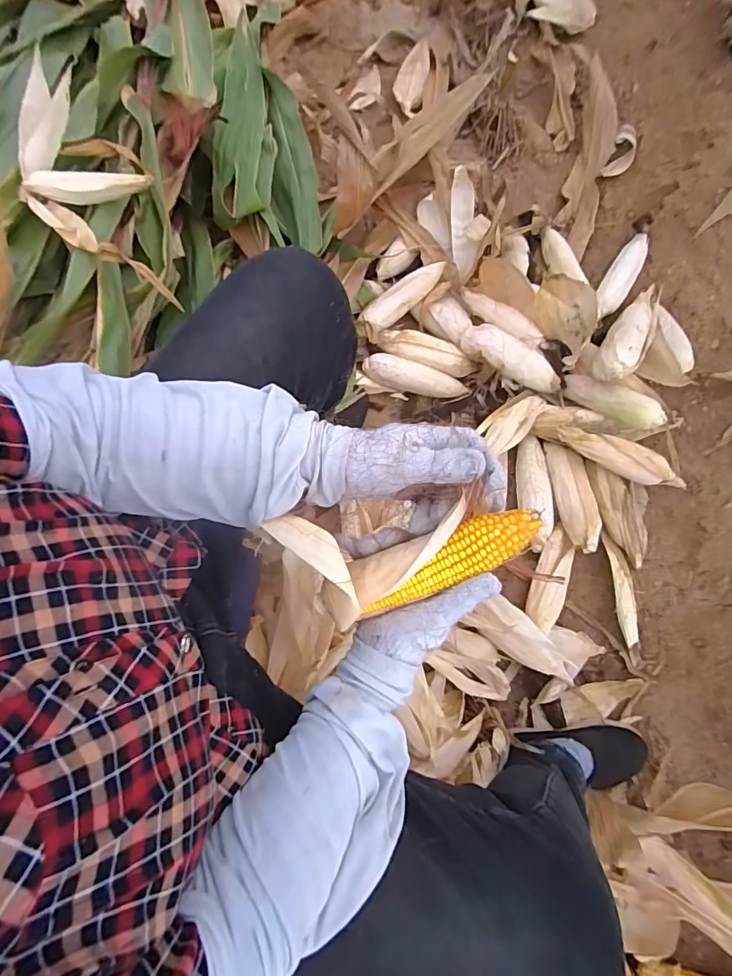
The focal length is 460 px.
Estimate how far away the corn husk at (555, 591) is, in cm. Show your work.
Edge pixels: (566, 535), (536, 625)
Physical span ≈ 16.7 cm
Apparent span = √((566 − 536)² + (625 − 535)²) = 95 px
Depth = focal length × physical span / apparent span = 460 × 16.7 / 95 = 80.9 cm
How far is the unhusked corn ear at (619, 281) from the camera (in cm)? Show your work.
Edge pixels: (646, 234), (597, 318)
Physical span ≈ 18.8 cm
Apparent span = √((646 − 597)² + (318 − 234)²) = 97 px
Depth = focal length × physical span / apparent span = 460 × 18.8 / 97 = 89.2 cm
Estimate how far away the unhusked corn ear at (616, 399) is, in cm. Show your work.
Edge pixels: (565, 379), (666, 424)
Physical span ≈ 19.3 cm
Apparent span = √((666 − 565)² + (424 − 379)²) = 111 px
Depth = focal length × physical span / apparent span = 460 × 19.3 / 111 = 80.0 cm
